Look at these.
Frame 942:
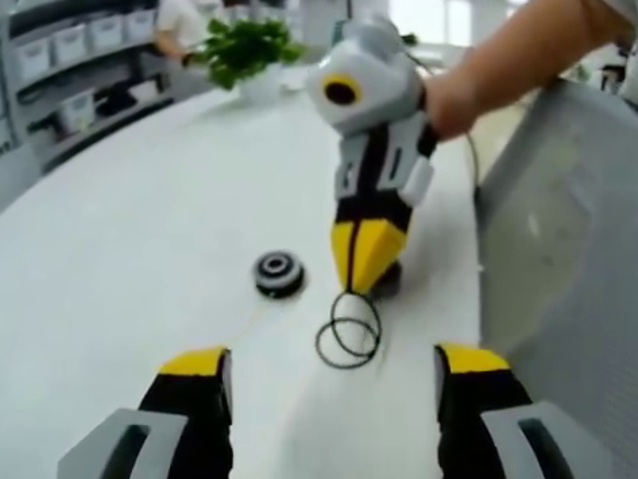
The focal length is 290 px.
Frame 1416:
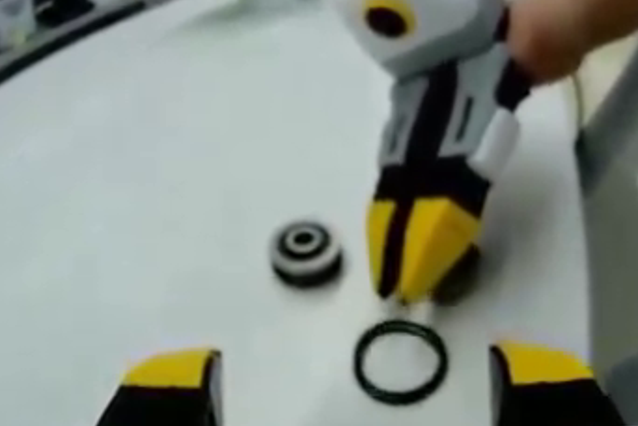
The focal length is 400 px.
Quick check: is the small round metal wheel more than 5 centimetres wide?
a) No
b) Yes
a
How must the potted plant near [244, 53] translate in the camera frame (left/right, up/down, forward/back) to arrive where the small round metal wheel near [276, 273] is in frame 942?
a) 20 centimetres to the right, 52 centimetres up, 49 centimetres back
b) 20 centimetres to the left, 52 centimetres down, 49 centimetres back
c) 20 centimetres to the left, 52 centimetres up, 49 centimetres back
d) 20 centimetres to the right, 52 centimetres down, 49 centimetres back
d
